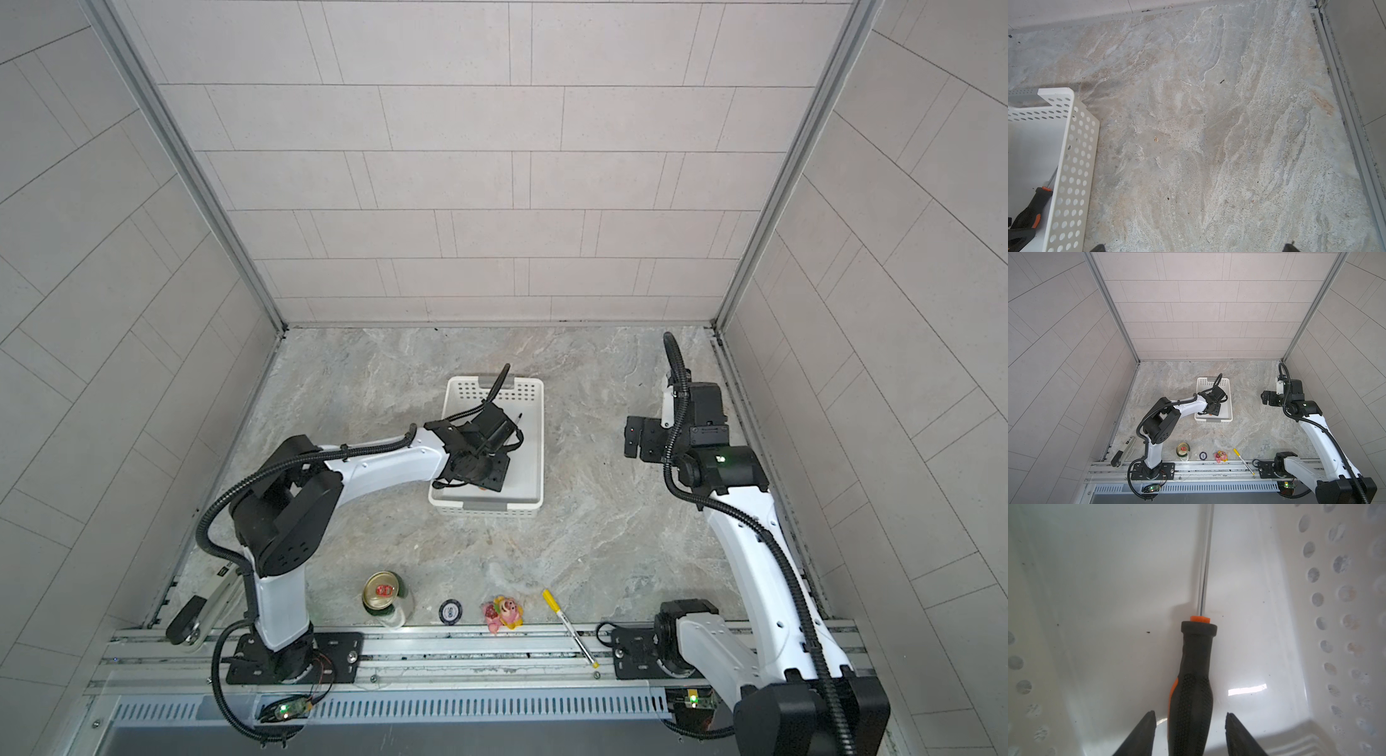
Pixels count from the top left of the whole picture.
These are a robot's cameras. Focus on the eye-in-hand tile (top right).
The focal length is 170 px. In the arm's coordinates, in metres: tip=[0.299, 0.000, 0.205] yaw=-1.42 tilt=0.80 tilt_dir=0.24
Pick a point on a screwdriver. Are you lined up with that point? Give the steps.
Screwdriver: pixel (1034, 205)
Where the gripper would land if lowered straight down: (1205, 225)
Gap right in the picture: about -0.302 m
Gap up in the picture: about 0.031 m
Picture right, in the arm's axes = (cos(yaw), sin(yaw)) = (cos(-1.42), sin(-1.42)) = (0.150, -0.989)
Picture up, in the arm's axes = (-sin(yaw), cos(yaw)) = (0.989, 0.150)
Move = gap right * picture right + gap up * picture up = -0.302 * (0.150, -0.989) + 0.031 * (0.989, 0.150) = (-0.015, 0.303) m
Target = tip + move = (0.299, 0.000) + (-0.015, 0.303) = (0.284, 0.303) m
Distance to move = sqrt((-0.015)^2 + 0.303^2) = 0.303 m
Lined up (within 0.02 m)? 0.303 >= 0.02, so no
